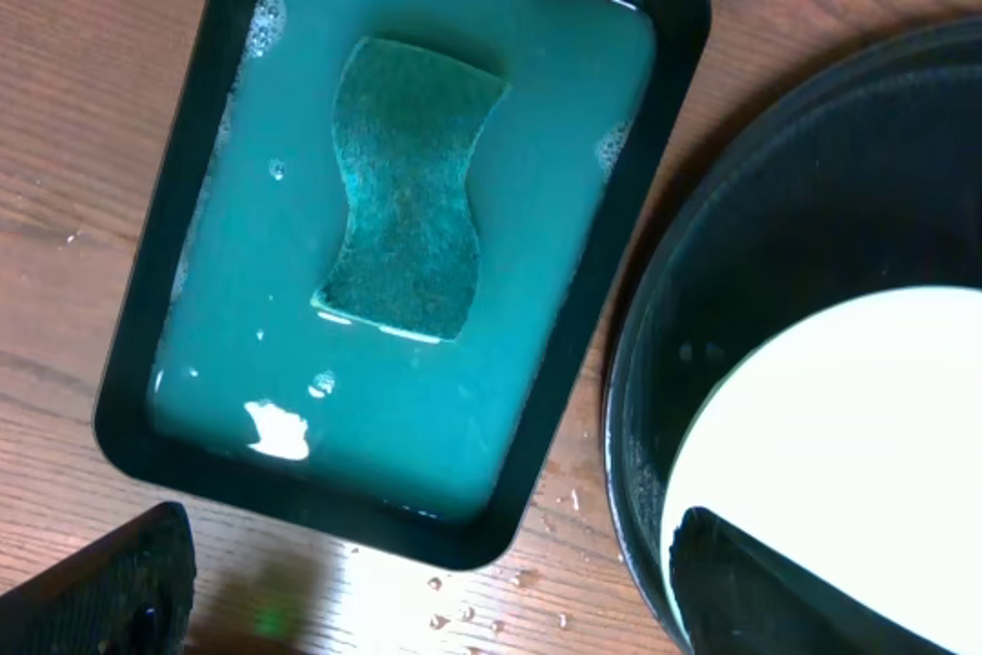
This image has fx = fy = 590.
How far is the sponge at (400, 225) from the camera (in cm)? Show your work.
Physical size: about 11.6 cm
Opposite edges: (383, 328), (429, 50)
Size in pixels = sqrt((429 - 383)^2 + (328 - 50)^2) = 282 px
Distance = focal length * physical size / size in pixels = 590 * 11.6 / 282 = 24.3 cm
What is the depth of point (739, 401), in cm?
24.8
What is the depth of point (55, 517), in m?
0.29
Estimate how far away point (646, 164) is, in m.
0.26
